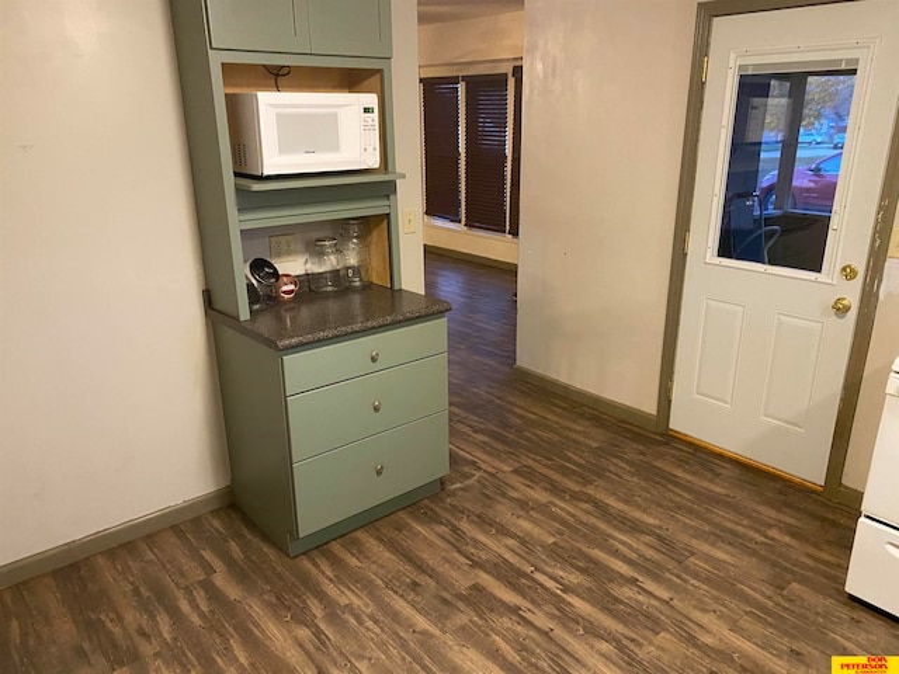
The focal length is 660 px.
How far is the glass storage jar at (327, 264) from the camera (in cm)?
291.4
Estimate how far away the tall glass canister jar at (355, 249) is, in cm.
294.5
